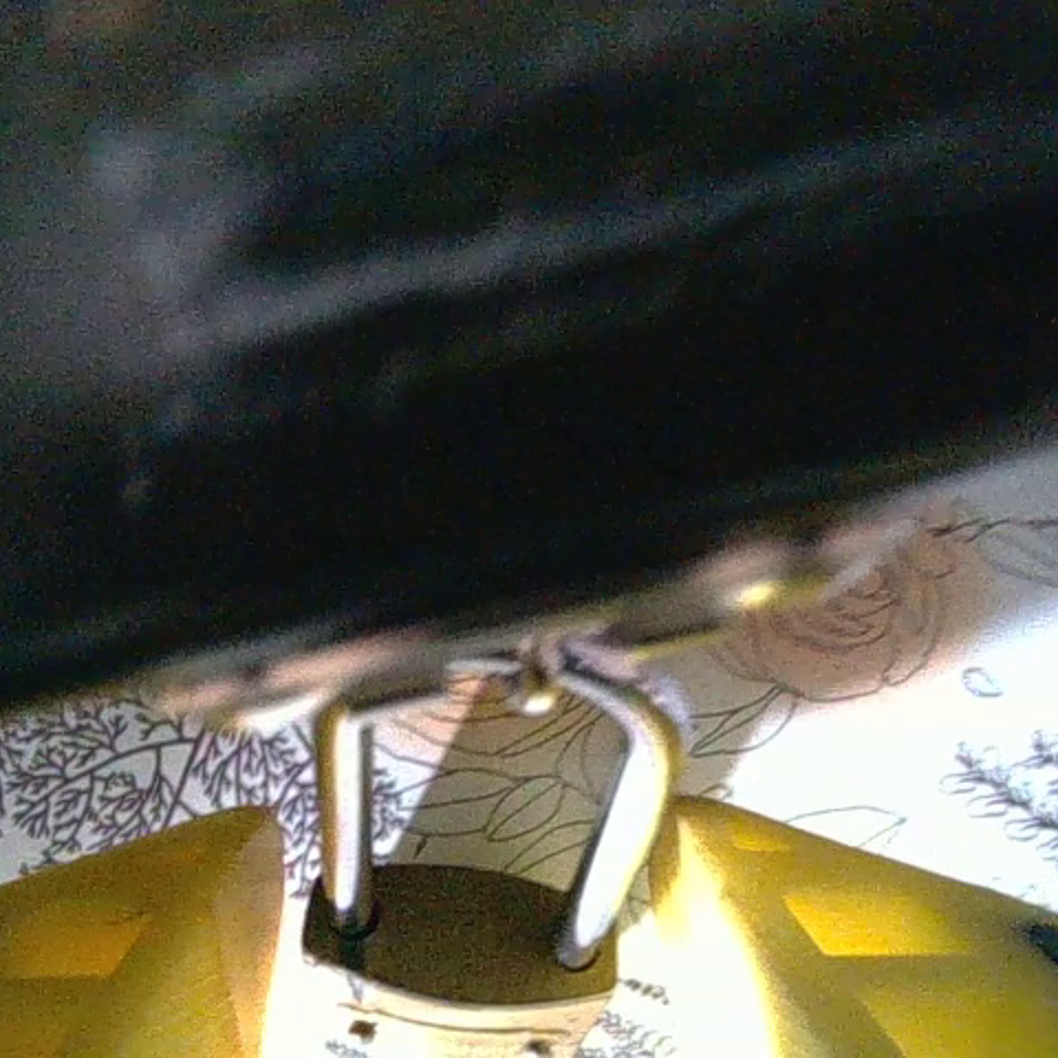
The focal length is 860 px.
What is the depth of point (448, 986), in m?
0.09
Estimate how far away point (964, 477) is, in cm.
10.1
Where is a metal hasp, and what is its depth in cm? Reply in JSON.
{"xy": [631, 821], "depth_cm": 9.0}
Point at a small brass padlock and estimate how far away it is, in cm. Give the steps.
Location: (435, 959)
Edges: (324, 840), (643, 860)
Size in the image = √((643 - 324)² + (860 - 840)²) = 320 px
Real size ≈ 3.4 cm
Depth = focal length · real size / size in the image = 860 · 3.4 / 320 = 9.1 cm
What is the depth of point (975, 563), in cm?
10.1
